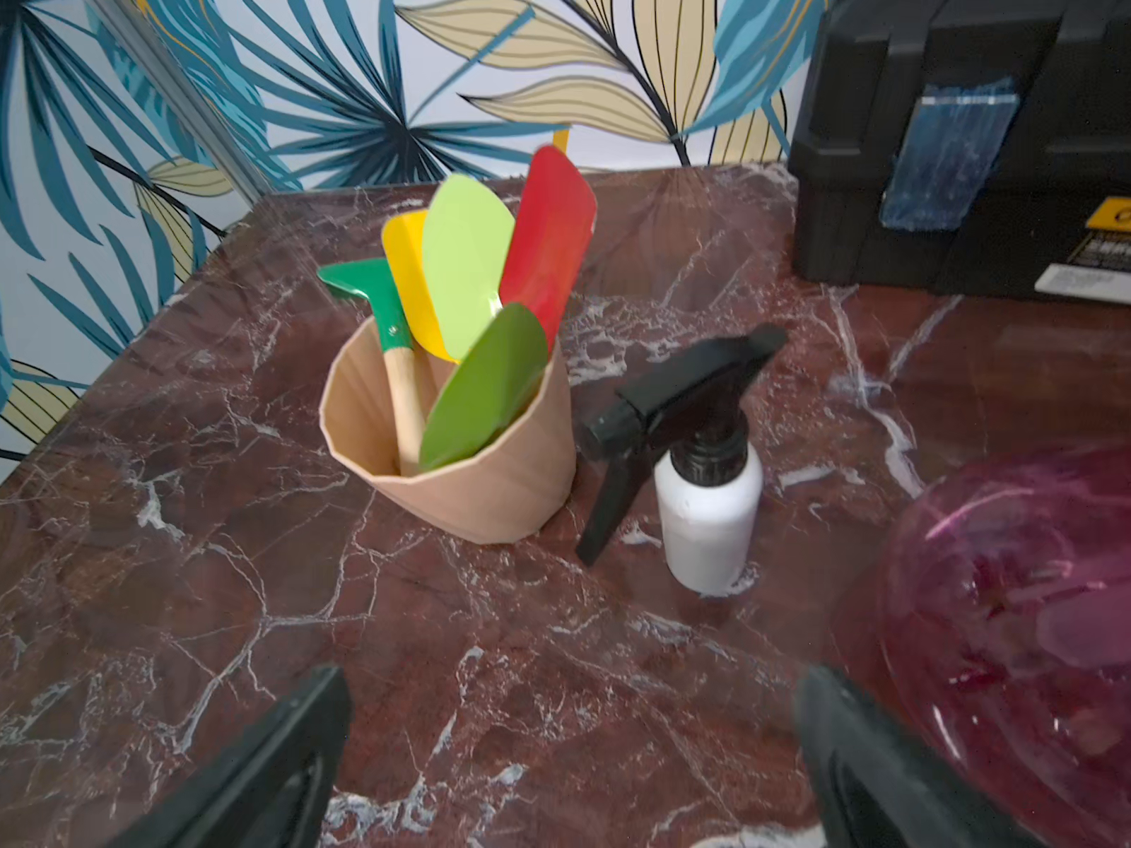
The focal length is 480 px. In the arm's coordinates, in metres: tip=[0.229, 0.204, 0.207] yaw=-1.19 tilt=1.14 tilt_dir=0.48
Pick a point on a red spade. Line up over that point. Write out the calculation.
Red spade: pixel (548, 227)
Going straight down, the gripper lands at: (656, 769)
Offset right in the image ~ -0.017 m
Offset up in the image ~ 0.192 m
Image right, in the arm's axes = (cos(yaw), sin(yaw)) = (cos(-1.19), sin(-1.19)) = (0.372, -0.928)
Image up, in the arm's axes = (-sin(yaw), cos(yaw)) = (0.928, 0.372)
Move = offset right * image right + offset up * image up = -0.017 * (0.372, -0.928) + 0.192 * (0.928, 0.372) = (0.172, 0.087) m
Target = tip + move = (0.229, 0.204) + (0.172, 0.087) = (0.401, 0.291) m
Distance to move = sqrt(0.172**2 + 0.087**2) = 0.193 m
Lined up before moving (within 0.02 m)? 0.193 >= 0.02, so no
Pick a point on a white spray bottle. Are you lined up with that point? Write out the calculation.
White spray bottle: pixel (709, 514)
Going straight down, the gripper lands at: (656, 769)
Offset right in the image ~ 0.039 m
Offset up in the image ~ 0.077 m
Image right, in the arm's axes = (cos(yaw), sin(yaw)) = (cos(-1.19), sin(-1.19)) = (0.372, -0.928)
Image up, in the arm's axes = (-sin(yaw), cos(yaw)) = (0.928, 0.372)
Move = offset right * image right + offset up * image up = 0.039 * (0.372, -0.928) + 0.077 * (0.928, 0.372) = (0.086, -0.008) m
Target = tip + move = (0.229, 0.204) + (0.086, -0.008) = (0.315, 0.196) m
Distance to move = sqrt(0.086**2 + (-0.008)**2) = 0.086 m
Lined up (within 0.02 m)? 0.086 >= 0.02, so no
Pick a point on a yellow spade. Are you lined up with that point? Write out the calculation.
Yellow spade: pixel (411, 279)
Going straight down, the gripper lands at: (656, 769)
Offset right in the image ~ -0.114 m
Offset up in the image ~ 0.224 m
Image right, in the arm's axes = (cos(yaw), sin(yaw)) = (cos(-1.19), sin(-1.19)) = (0.372, -0.928)
Image up, in the arm's axes = (-sin(yaw), cos(yaw)) = (0.928, 0.372)
Move = offset right * image right + offset up * image up = -0.114 * (0.372, -0.928) + 0.224 * (0.928, 0.372) = (0.165, 0.189) m
Target = tip + move = (0.229, 0.204) + (0.165, 0.189) = (0.394, 0.393) m
Distance to move = sqrt(0.165**2 + 0.189**2) = 0.251 m
Lined up (within 0.02 m)? 0.251 >= 0.02, so no
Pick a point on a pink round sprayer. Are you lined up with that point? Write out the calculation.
Pink round sprayer: pixel (1078, 609)
Going straight down, the gripper lands at: (656, 769)
Offset right in the image ~ 0.151 m
Offset up in the image ~ 0.032 m
Image right, in the arm's axes = (cos(yaw), sin(yaw)) = (cos(-1.19), sin(-1.19)) = (0.372, -0.928)
Image up, in the arm's axes = (-sin(yaw), cos(yaw)) = (0.928, 0.372)
Move = offset right * image right + offset up * image up = 0.151 * (0.372, -0.928) + 0.032 * (0.928, 0.372) = (0.086, -0.128) m
Target = tip + move = (0.229, 0.204) + (0.086, -0.128) = (0.315, 0.076) m
Distance to move = sqrt(0.086**2 + (-0.128)**2) = 0.154 m
Lined up (within 0.02 m)? 0.154 >= 0.02, so no
